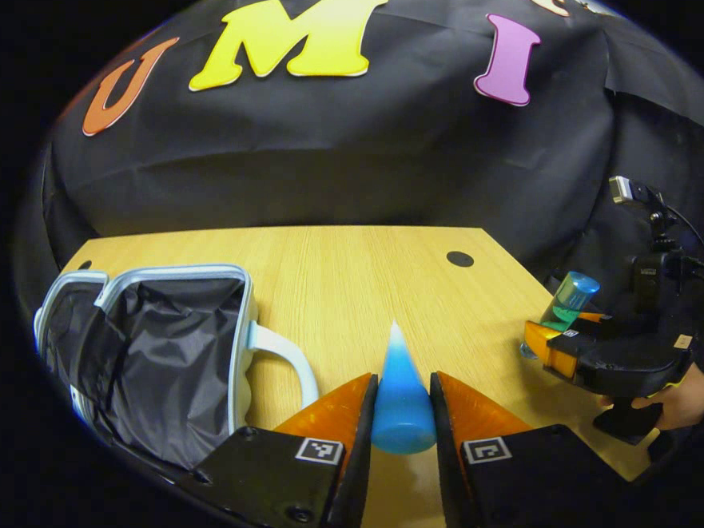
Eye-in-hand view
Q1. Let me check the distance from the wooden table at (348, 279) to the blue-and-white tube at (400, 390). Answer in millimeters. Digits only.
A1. 267

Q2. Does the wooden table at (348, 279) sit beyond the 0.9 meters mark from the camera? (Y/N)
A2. N.

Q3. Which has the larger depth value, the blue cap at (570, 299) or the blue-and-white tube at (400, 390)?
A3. blue cap

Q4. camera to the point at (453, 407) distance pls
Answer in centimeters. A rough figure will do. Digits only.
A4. 9

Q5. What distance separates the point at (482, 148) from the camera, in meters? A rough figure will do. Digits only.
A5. 0.41

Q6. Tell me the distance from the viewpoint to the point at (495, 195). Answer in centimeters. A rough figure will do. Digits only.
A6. 48

